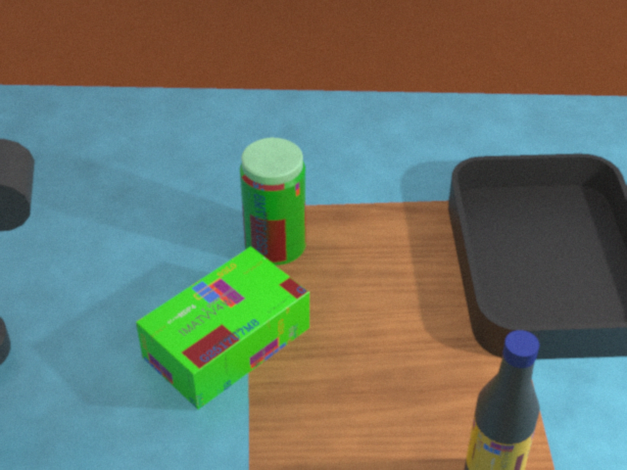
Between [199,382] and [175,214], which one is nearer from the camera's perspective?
[199,382]

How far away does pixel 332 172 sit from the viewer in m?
1.431

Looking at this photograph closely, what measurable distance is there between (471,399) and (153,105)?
689 millimetres

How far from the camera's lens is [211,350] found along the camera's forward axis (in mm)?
1120

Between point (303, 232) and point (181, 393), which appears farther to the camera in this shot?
point (303, 232)

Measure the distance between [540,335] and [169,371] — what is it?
423 millimetres

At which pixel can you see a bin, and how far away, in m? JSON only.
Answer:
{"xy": [543, 252], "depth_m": 1.315}

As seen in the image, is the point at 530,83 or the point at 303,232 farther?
the point at 530,83

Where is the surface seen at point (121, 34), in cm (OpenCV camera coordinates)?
(-56.7, -59.4, 301.9)

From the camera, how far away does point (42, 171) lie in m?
1.433

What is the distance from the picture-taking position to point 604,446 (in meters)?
1.109

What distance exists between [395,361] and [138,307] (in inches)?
12.67

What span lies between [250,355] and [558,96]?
27.20 inches

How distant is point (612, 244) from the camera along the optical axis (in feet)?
4.348

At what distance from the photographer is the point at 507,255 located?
4.303ft

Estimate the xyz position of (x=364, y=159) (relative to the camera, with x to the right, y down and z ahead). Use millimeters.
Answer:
(73, -108, 1452)

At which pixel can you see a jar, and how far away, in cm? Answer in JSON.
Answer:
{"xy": [273, 199], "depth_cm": 121.4}

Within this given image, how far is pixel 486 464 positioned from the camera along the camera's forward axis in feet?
3.310

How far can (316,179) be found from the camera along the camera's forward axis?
1.421 metres
